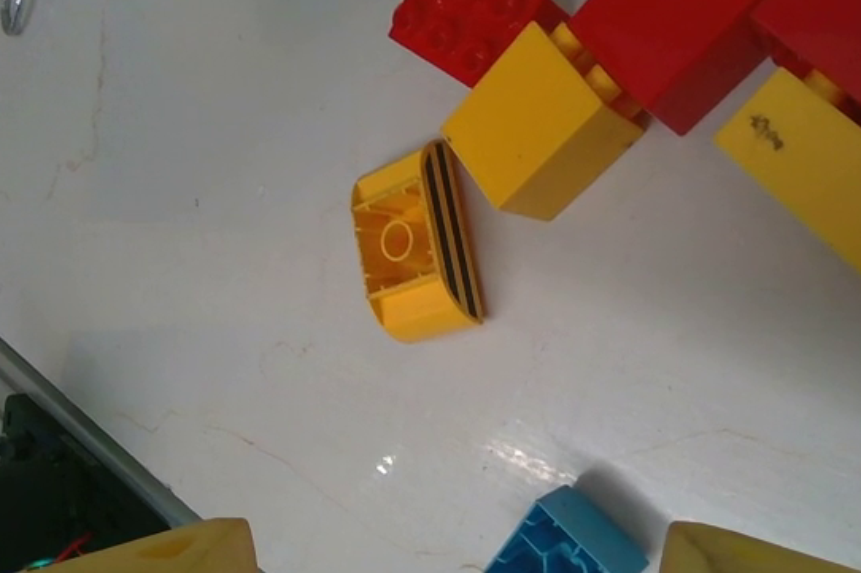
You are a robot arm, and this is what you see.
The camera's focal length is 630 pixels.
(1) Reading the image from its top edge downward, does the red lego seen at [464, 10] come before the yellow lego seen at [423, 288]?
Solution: yes
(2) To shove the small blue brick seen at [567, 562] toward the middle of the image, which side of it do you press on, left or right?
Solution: right
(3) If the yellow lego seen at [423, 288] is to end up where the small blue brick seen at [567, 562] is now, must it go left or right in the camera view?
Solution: right
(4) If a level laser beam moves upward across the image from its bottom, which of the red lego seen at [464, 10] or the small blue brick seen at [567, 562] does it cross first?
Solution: the small blue brick
